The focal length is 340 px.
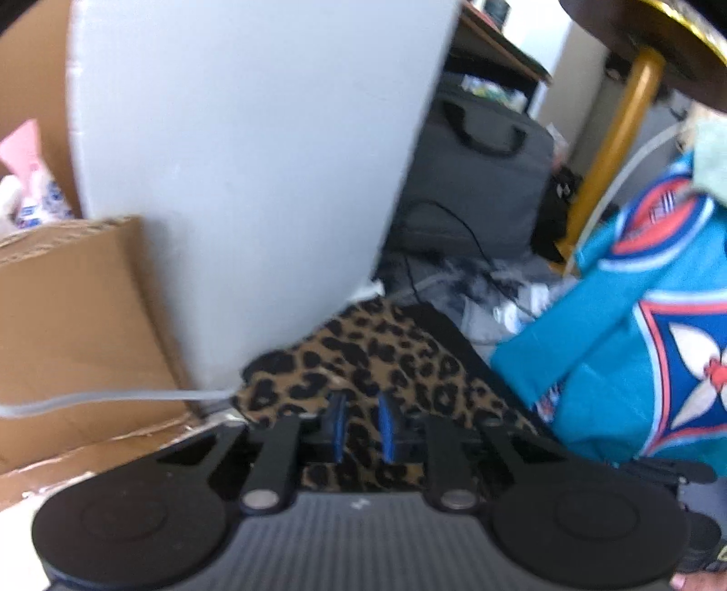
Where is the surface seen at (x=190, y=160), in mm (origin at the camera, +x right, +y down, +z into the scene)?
(-92, -80, 142)

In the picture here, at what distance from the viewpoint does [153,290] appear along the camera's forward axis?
16.5 cm

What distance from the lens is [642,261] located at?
0.211 metres

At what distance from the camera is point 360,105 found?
18.5 centimetres

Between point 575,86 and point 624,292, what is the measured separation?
226.1 cm

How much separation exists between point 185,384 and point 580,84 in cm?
258.4

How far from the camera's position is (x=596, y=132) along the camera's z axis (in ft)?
6.053

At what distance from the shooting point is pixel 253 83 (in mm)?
134

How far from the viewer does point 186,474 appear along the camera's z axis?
0.061 m

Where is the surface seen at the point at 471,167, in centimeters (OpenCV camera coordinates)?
(17.7, -24.4, 49.4)

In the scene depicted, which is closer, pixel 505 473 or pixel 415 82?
pixel 505 473

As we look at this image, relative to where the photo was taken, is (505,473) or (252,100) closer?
(505,473)

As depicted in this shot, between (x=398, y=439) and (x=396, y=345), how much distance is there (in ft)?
0.658

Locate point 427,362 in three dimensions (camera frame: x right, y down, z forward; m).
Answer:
(0.055, 0.043, 0.291)

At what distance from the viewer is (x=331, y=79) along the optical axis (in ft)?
0.522

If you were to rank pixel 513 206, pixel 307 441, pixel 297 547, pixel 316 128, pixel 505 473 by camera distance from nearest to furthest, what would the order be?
1. pixel 297 547
2. pixel 505 473
3. pixel 307 441
4. pixel 316 128
5. pixel 513 206

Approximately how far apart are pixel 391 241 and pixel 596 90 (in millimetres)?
2504

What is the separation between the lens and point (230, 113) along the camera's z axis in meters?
0.139

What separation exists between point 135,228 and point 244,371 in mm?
165

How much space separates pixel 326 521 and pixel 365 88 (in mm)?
222

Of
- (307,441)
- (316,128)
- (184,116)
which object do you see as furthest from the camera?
(316,128)

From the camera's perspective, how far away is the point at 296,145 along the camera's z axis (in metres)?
0.179

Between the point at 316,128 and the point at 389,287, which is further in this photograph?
the point at 389,287
